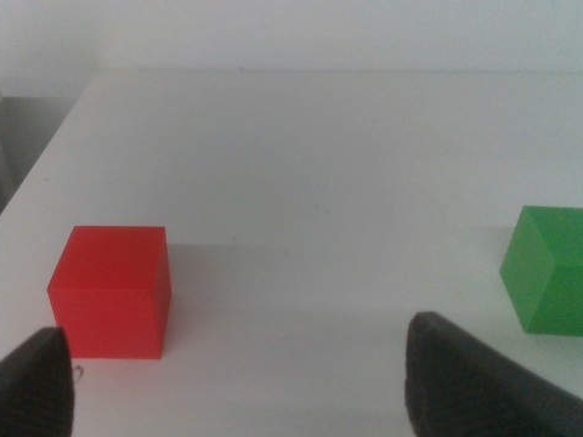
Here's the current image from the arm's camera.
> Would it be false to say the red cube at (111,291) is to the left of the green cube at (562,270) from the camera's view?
No
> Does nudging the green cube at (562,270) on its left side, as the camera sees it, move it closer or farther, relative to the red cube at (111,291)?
Farther
